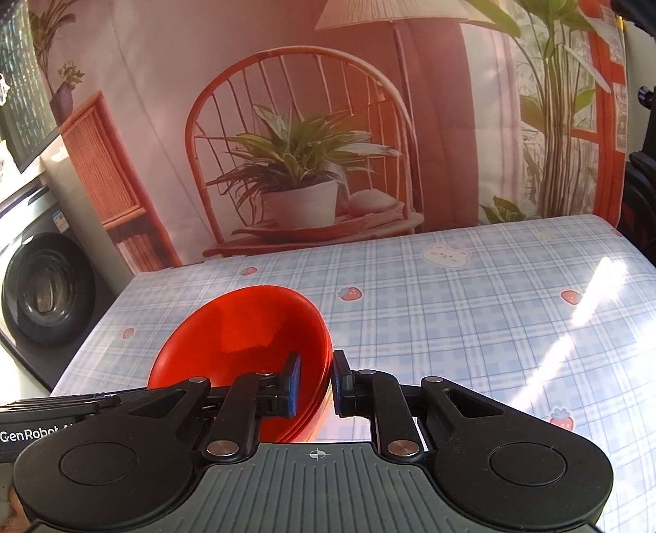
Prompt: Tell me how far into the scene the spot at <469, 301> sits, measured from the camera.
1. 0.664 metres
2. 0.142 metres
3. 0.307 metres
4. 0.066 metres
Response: 3. 0.307 metres

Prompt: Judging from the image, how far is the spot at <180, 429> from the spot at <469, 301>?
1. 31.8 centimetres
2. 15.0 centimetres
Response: 1. 31.8 centimetres

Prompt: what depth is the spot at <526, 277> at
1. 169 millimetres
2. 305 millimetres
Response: 2. 305 millimetres

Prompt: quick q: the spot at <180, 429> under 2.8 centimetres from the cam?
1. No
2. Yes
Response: 1. No

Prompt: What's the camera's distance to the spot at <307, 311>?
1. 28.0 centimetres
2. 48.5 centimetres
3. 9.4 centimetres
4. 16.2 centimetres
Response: 4. 16.2 centimetres

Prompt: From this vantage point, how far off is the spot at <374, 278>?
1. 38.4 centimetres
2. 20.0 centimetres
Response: 1. 38.4 centimetres

